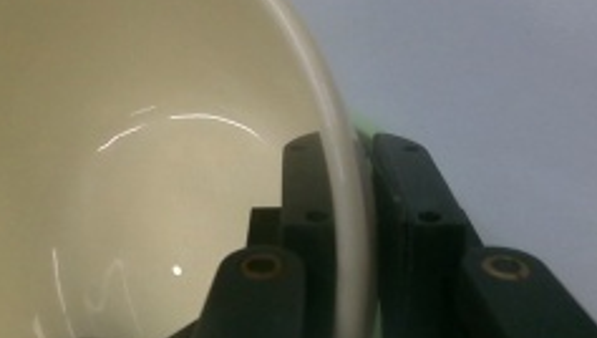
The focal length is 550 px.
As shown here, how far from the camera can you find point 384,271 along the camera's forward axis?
8.0cm

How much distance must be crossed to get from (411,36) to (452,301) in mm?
86

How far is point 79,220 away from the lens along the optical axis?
158 millimetres

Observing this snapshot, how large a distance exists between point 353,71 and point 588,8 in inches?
2.31

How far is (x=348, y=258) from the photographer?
0.253ft

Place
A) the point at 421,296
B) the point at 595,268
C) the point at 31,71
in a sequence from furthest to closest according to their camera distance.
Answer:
the point at 31,71 → the point at 595,268 → the point at 421,296

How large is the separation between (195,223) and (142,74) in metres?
0.041

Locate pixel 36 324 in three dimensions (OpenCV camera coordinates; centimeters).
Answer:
(-7.2, 4.3, 15.2)

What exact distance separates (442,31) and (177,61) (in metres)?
0.068

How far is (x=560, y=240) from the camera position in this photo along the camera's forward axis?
12.2 cm

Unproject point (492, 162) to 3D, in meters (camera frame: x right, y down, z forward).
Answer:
(0.046, -0.002, 0.130)

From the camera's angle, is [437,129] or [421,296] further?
[437,129]

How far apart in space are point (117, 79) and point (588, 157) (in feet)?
0.387

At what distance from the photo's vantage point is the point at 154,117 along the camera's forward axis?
15.2cm

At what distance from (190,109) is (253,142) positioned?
0.022m

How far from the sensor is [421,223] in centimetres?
7.3

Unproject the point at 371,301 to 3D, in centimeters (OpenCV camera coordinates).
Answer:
(1.0, 1.9, 7.8)

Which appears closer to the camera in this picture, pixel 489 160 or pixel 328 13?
pixel 489 160

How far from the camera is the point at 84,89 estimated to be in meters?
0.148

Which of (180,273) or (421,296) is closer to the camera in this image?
(421,296)

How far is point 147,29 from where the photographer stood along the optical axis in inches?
4.99

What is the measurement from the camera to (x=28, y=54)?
0.444 feet

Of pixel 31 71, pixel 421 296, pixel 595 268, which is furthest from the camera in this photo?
pixel 31 71
